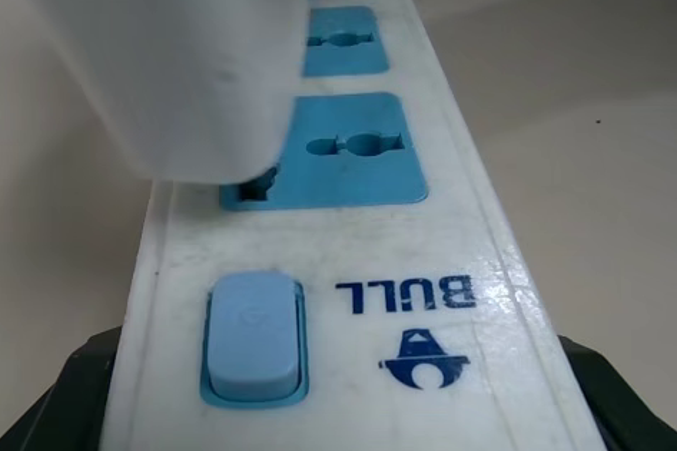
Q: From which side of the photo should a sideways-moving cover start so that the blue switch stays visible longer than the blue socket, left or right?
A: right
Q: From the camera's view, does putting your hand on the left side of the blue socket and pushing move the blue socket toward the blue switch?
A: no
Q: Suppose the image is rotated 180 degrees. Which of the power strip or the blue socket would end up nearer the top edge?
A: the power strip
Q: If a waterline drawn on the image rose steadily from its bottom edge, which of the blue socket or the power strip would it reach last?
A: the blue socket
